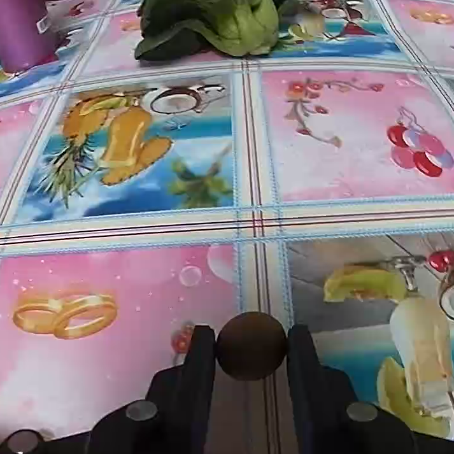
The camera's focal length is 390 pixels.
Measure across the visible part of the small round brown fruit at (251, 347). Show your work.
Real size ≈ 2.3 cm
Opposite edges: (251, 311), (251, 381)
Size in the image = 381 − 311 = 70 px
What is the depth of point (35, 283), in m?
0.167
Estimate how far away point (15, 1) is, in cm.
25.1
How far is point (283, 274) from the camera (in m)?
0.166
